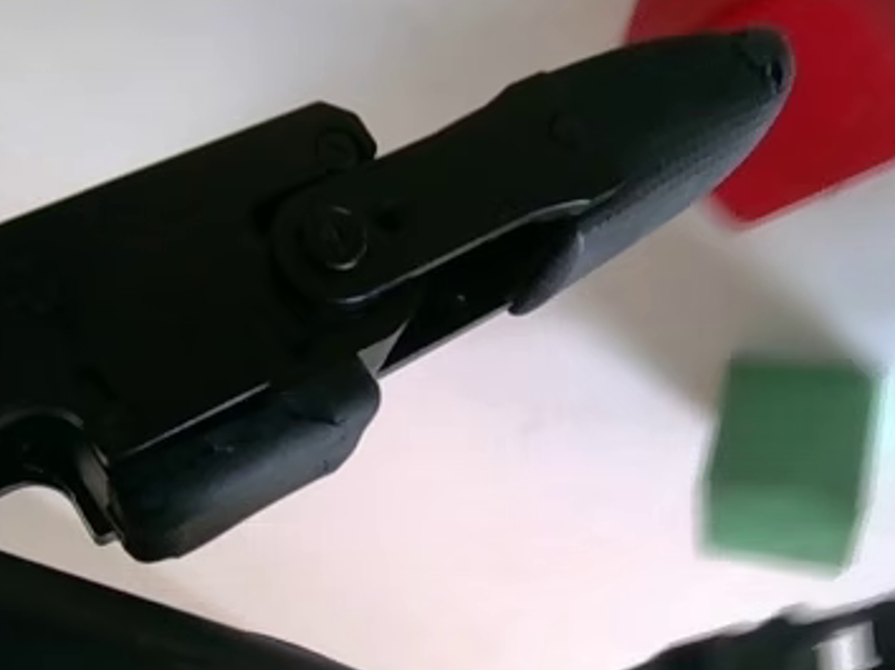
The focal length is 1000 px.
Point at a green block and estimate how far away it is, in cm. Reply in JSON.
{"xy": [792, 461], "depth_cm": 29.3}
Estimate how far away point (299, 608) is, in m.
0.65
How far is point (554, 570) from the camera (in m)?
0.48
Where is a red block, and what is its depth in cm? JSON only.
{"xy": [812, 39], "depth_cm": 17.3}
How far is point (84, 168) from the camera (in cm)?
35.0
